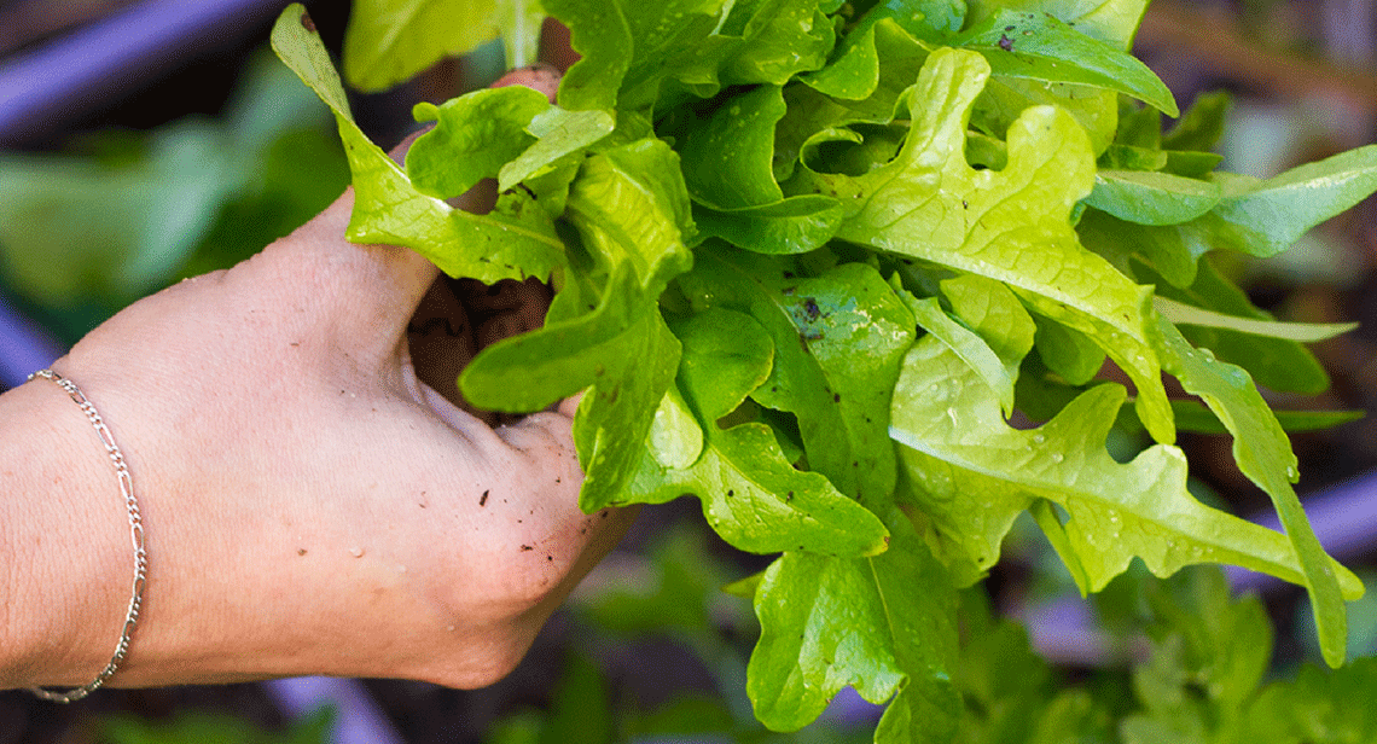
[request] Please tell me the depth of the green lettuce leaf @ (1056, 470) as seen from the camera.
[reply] ~24.0 centimeters
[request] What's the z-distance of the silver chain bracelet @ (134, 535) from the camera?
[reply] ~25.2 centimeters
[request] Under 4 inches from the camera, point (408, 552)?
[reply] Nope
